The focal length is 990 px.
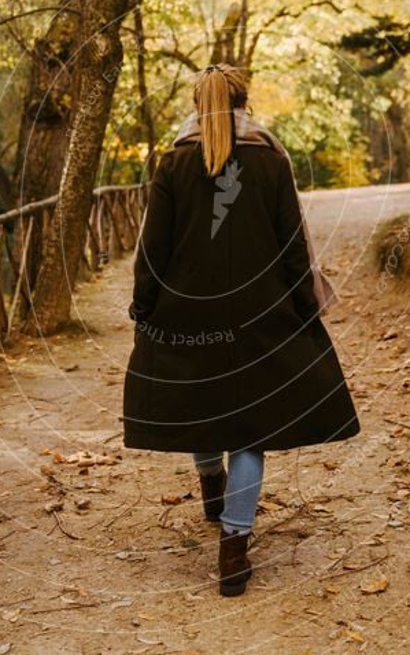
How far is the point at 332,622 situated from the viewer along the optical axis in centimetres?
400

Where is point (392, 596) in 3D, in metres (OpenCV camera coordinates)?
(0.77, 1.09, 4.16)

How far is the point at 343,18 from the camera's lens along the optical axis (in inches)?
826

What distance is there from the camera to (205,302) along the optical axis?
4181mm

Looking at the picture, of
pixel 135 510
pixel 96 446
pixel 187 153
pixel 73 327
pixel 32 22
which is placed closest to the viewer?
pixel 187 153

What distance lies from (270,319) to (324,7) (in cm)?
1853

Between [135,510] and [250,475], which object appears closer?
[250,475]

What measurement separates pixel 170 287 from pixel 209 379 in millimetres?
420

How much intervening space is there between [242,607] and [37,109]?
9.33 meters

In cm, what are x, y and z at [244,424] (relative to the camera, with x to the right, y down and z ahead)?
(17, 40, 422)

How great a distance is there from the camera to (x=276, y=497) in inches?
214

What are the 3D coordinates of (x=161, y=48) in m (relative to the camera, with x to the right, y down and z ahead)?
(-0.92, -5.79, 20.28)

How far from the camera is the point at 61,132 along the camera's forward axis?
41.1ft

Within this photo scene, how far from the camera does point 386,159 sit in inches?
1704

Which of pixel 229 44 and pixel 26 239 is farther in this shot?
pixel 229 44

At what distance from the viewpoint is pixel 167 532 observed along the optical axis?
5.09m

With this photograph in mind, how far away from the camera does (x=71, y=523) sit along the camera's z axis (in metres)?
5.31

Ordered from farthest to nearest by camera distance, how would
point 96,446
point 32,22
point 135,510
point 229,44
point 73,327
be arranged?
1. point 229,44
2. point 32,22
3. point 73,327
4. point 96,446
5. point 135,510

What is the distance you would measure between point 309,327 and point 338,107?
22786 millimetres

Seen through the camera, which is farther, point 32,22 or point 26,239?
point 32,22

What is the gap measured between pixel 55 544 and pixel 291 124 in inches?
905

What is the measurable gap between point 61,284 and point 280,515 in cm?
507

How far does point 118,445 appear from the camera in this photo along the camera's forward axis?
663 centimetres
